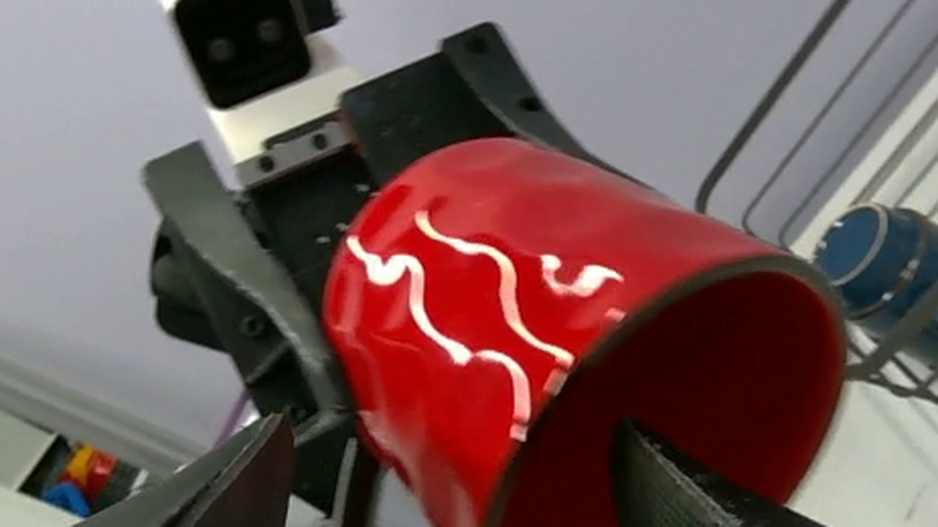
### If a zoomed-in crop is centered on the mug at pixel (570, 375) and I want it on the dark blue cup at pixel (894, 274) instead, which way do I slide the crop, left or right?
right

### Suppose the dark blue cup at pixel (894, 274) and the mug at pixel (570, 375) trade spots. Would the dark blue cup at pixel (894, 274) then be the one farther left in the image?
yes

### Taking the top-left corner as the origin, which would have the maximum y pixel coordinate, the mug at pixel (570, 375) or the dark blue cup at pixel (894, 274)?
the mug

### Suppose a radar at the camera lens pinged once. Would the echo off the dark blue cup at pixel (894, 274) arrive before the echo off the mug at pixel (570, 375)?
no

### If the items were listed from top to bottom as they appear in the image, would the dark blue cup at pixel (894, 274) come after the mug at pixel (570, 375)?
no

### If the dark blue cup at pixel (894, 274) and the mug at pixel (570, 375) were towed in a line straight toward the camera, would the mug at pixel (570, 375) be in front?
yes

